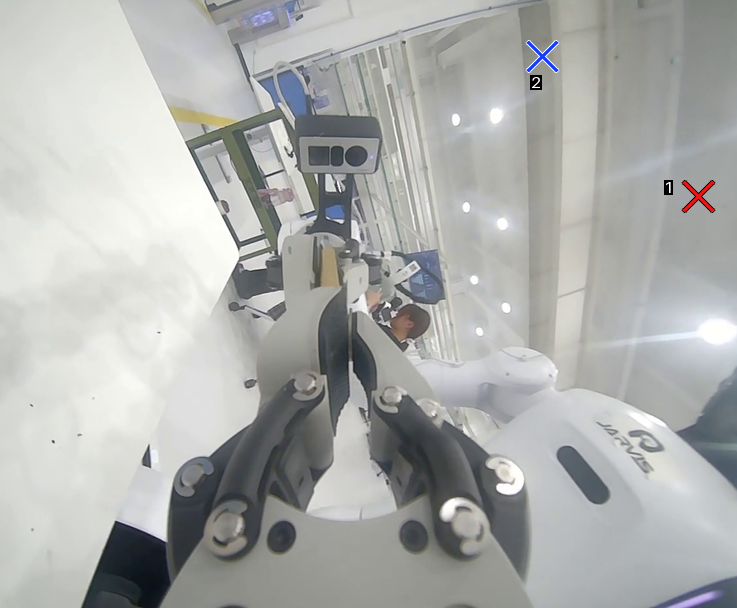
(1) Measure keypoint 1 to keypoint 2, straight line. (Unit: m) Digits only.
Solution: 2.25
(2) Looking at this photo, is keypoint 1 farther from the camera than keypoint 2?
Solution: No.
